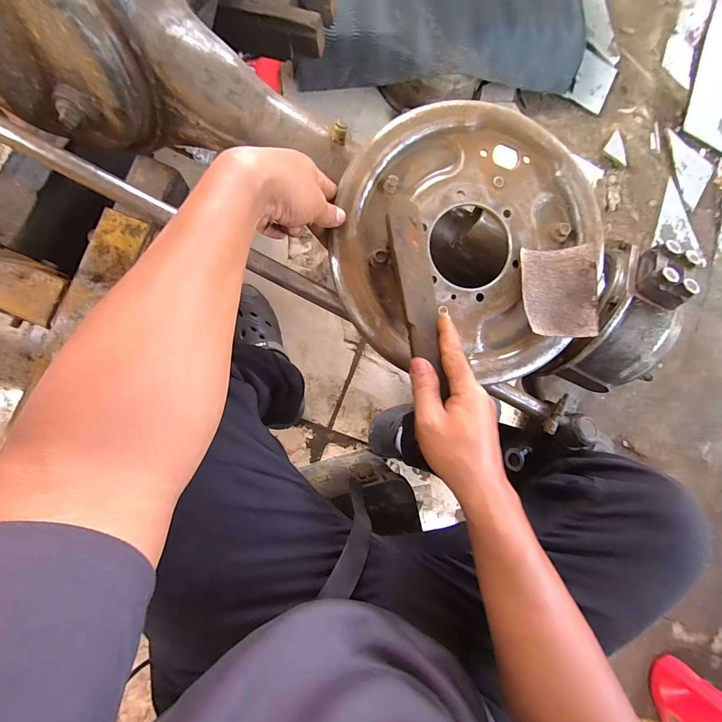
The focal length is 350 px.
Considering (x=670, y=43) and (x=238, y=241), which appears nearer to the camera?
(x=238, y=241)

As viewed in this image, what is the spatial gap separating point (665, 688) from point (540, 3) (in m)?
1.429

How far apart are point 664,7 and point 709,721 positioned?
1593 mm

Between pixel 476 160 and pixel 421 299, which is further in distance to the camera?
pixel 476 160

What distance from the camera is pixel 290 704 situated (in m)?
0.217

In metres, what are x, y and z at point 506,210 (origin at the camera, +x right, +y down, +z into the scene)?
(0.163, -0.169, 0.390)

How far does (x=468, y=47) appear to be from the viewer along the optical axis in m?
0.644

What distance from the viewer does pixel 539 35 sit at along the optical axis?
68.3 cm

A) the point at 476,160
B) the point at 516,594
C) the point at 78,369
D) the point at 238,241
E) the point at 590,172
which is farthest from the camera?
the point at 590,172

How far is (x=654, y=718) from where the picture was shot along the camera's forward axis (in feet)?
2.559

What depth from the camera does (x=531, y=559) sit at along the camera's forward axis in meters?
0.266

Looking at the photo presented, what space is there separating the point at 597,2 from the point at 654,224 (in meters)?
0.530

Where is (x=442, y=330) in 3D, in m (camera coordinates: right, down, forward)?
(0.075, -0.028, 0.321)

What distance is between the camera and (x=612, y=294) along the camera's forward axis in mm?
395

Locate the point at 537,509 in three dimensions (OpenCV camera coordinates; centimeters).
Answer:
(18.6, 15.7, 36.8)

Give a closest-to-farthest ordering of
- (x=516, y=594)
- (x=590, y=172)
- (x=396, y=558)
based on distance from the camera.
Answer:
(x=516, y=594) → (x=396, y=558) → (x=590, y=172)

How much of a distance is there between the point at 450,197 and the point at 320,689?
0.446 meters

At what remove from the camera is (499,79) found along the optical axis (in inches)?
26.97

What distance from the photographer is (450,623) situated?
33.4 centimetres

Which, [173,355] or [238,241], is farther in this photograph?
[238,241]

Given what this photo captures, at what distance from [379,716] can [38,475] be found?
0.827 ft

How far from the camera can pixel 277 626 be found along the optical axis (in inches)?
9.44

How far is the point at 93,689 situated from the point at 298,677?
0.501 feet
